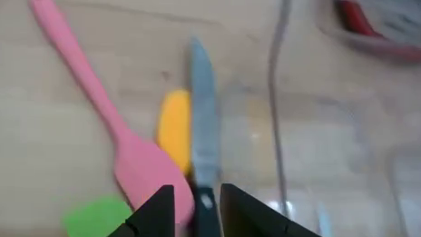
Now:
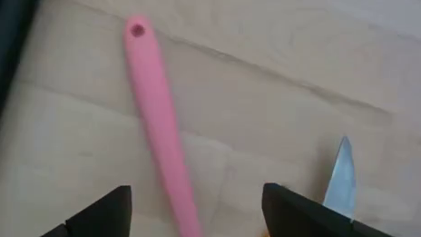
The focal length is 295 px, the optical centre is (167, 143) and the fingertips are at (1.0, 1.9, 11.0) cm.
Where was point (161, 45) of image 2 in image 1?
[57, 3]
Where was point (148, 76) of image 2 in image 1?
[51, 18]
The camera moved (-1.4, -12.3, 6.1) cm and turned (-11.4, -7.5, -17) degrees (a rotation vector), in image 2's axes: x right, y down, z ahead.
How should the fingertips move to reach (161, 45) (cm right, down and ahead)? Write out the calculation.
Same point in image 1: (57, 3)
Lens distortion: small
Corrected for the turn = (57, 3) rotated by (11.4, 7.5, 17) degrees = (146, -95)
Parallax in y = -95 - 45 = -140 px
Pixels from centre = -95 - 143 = -238 px
Depth = (focal length * move down - pixels from centre * move ahead) / parallax = (295 * (-12.3) - (-238) * 6.1) / (-140) = (-3628.5 - (-1451.8)) / (-140) = -2176.7 / (-140) = 15.5 cm
Right of the camera = (x - centre x) * depth / focal length = (161 - 167) * 15.5 / 295 = -0.3 cm
Down from the camera = (y - centre y) * depth / focal length = (45 - 143) * 15.5 / 295 = -5.1 cm
From the fingertips = (right, down, depth) - fingertips = (-0.3, -5.1, 15.5) - (1.0, 1.9, 11.0) = (-1.3, -7.0, 4.5) cm
Is that point where the fingertips would close? no
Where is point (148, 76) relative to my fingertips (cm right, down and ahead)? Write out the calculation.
Same point in image 1: (51, 18)
Lens distortion: small
Corrected for the turn = (51, 18) rotated by (11.4, 7.5, 17) degrees = (135, -78)
Parallax in y = -78 - 76 = -154 px
Pixels from centre = -78 - 143 = -221 px
Depth = (focal length * move down - pixels from centre * move ahead) / parallax = (295 * (-12.3) - (-221) * 6.1) / (-154) = (-3628.5 - (-1348.1)) / (-154) = -2280.4 / (-154) = 14.8 cm
Right of the camera = (x - centre x) * depth / focal length = (148 - 167) * 14.8 / 295 = -1.0 cm
Down from the camera = (y - centre y) * depth / focal length = (76 - 143) * 14.8 / 295 = -3.4 cm
From the fingertips = (right, down, depth) - fingertips = (-1.0, -3.4, 14.8) - (1.0, 1.9, 11.0) = (-2.0, -5.3, 3.8) cm
Is that point where the fingertips would close? no
